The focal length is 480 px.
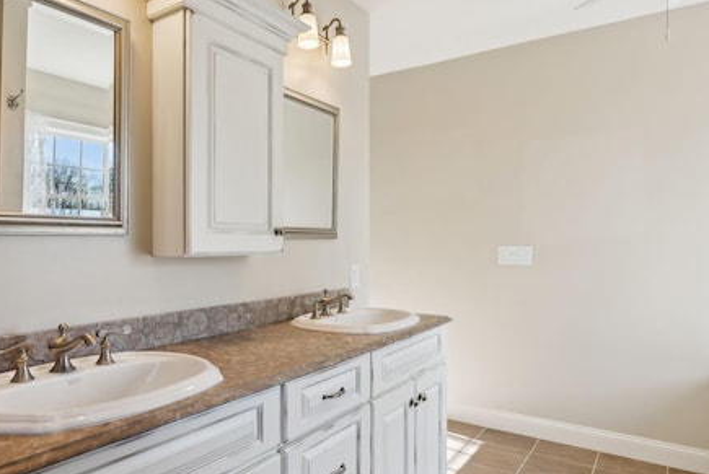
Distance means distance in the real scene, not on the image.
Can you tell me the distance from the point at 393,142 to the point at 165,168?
7.72ft

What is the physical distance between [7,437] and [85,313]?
1.90ft

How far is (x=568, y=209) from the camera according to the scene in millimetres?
2991

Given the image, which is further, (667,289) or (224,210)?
(667,289)

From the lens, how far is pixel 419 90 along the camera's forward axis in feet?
11.5

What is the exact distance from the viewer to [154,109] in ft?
4.95

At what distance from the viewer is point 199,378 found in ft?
3.55

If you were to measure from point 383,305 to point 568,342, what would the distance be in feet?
4.11

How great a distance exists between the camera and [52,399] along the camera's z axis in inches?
42.8

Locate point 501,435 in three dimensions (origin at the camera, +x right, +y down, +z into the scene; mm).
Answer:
(927, 1265, 3122)

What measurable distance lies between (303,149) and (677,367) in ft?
7.65

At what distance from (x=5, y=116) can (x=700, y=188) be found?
310 cm

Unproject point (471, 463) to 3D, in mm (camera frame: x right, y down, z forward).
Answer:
(652, 1268, 2738)

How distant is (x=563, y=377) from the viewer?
302 cm

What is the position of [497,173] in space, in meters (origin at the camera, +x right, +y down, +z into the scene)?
(0.93, -0.41, 3.20)

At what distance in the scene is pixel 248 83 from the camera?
169 centimetres

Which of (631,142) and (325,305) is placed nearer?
(325,305)

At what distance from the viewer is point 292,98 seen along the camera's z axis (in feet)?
6.93

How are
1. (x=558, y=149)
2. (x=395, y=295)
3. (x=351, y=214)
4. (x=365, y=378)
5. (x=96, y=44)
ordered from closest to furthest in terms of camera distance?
(x=96, y=44) < (x=365, y=378) < (x=351, y=214) < (x=558, y=149) < (x=395, y=295)

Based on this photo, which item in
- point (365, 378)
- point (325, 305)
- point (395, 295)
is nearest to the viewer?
point (365, 378)

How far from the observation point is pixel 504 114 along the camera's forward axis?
3188mm

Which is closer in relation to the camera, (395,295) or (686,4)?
(686,4)

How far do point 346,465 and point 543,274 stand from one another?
2.03 metres
